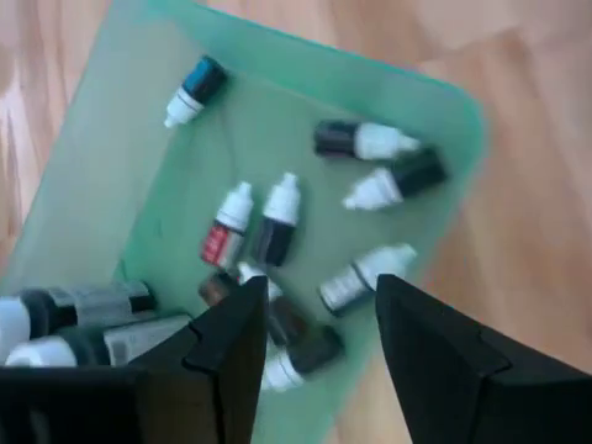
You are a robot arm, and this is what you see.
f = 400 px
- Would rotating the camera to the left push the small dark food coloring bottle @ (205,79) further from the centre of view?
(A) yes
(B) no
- B
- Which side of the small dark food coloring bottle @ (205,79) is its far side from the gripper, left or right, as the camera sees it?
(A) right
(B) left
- B
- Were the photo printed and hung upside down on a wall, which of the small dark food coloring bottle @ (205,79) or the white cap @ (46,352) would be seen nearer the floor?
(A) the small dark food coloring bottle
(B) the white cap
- A
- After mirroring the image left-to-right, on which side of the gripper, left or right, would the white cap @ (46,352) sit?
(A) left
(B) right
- B
